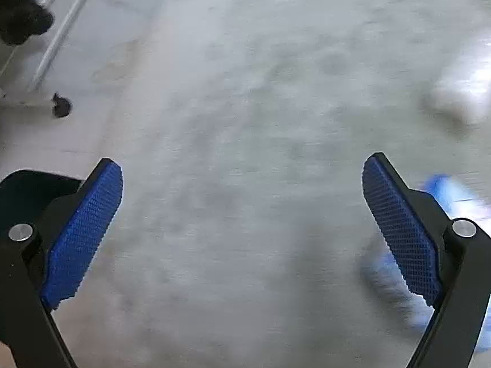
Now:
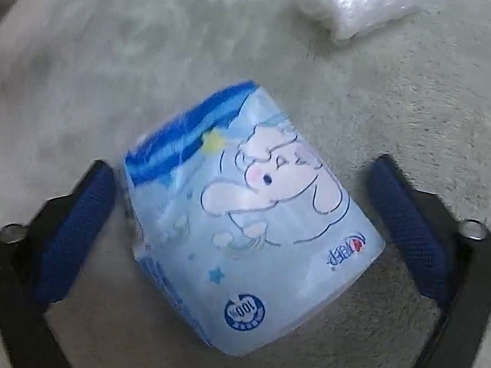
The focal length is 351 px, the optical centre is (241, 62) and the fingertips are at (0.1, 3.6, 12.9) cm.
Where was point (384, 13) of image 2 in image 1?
out of view
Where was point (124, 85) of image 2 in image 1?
[326, 203]
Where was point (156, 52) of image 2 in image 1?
[339, 168]
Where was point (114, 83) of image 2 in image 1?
[314, 205]
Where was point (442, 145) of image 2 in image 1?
out of view
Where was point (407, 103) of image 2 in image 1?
out of view
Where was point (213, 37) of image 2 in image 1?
[379, 144]
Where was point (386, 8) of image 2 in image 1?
out of view
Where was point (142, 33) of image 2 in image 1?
[316, 153]
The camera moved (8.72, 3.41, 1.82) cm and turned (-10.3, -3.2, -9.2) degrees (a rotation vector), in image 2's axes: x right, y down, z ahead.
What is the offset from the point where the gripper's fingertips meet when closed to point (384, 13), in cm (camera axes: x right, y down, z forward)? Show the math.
In image 1: out of view, so can't triangulate
Estimated depth ≈ 13.3 cm
Right of the camera ≈ 5.8 cm
Down from the camera ≈ -2.0 cm
From the fingertips = (right, down, depth) − fingertips = (5.8, -2.0, 13.3) − (0.1, 3.6, 12.9) = (5.7, -5.6, 0.4) cm
Between the fingers? no
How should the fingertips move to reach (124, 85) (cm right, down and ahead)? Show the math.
In image 1: (326, 203)
Lens distortion: large, but it has little effect on this depth
Without the rotation = (326, 203) rotated by (10.3, 3.2, 9.2) degrees = (324, 148)
Shift in x = 324 − 124 = 200 px
Pixels from centre = 324 − 241 = 83 px
Depth = (focal length × move right − pixels from centre × move ahead) / shift = (351 × 8.72 − 83 × 1.82) / 200 = (3060.72 − 151.06) / 200 = 2909.66 / 200 = 14.5 cm
Right of the camera ≈ -5.1 cm
Down from the camera ≈ 1.0 cm
From the fingertips = (right, down, depth) − fingertips = (-5.1, 1.0, 14.5) − (0.1, 3.6, 12.9) = (-5.2, -2.6, 1.6) cm
Between the fingers? no
